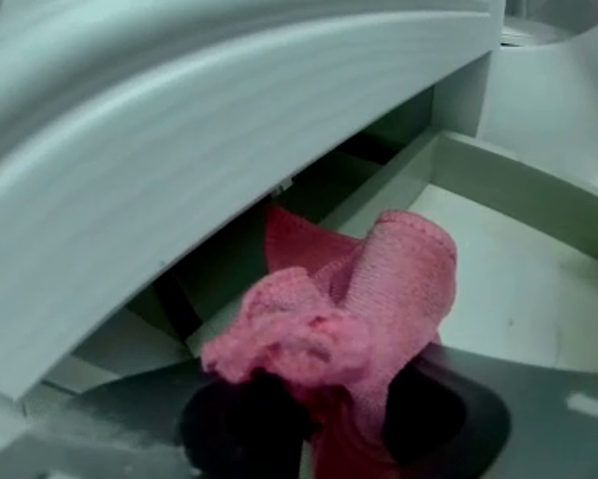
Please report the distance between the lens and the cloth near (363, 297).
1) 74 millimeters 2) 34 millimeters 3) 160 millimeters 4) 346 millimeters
1
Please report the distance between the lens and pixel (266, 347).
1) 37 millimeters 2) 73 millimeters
2
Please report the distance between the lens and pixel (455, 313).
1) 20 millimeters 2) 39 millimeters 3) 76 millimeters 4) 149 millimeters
4
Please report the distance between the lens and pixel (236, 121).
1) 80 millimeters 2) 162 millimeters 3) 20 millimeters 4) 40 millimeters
4
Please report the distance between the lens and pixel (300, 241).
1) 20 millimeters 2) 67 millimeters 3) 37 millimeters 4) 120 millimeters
4
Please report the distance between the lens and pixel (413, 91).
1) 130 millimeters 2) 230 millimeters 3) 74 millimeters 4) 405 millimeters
3
